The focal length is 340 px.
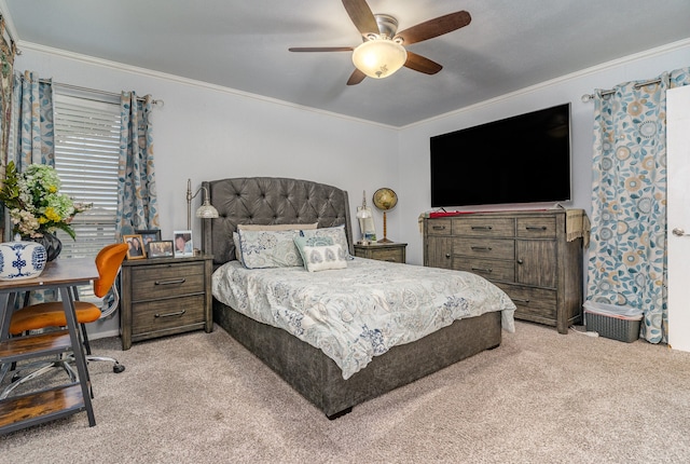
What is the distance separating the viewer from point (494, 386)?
2.03 m

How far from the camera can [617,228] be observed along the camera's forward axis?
3027 mm

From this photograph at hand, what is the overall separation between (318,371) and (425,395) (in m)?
0.66

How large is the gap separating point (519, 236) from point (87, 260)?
12.0 feet

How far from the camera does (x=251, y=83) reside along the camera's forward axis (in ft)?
11.5

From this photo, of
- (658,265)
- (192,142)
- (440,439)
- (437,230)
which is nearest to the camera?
(440,439)

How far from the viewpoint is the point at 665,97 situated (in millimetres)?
2729

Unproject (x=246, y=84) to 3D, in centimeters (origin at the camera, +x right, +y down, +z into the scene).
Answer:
(-102, -152, 352)

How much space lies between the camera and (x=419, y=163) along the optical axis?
4.88 metres

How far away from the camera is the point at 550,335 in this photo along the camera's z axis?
9.84 ft

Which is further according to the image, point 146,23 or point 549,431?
point 146,23

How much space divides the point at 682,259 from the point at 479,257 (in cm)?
156

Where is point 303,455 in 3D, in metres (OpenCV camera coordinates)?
(-0.18, 0.95, 1.44)

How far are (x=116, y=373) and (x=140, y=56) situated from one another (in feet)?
8.34

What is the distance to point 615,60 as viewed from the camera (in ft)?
10.1

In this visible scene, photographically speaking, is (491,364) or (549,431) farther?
(491,364)

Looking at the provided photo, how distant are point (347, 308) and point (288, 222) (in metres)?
2.15

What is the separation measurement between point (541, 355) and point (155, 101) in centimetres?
395

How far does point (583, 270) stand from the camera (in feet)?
11.0

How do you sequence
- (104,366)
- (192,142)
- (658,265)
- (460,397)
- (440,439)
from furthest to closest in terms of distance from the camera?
(192,142) > (658,265) > (104,366) > (460,397) > (440,439)

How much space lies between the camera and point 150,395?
1.95 metres

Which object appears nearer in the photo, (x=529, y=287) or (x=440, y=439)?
(x=440, y=439)

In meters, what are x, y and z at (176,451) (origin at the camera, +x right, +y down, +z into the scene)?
(-0.73, 0.95, 1.46)
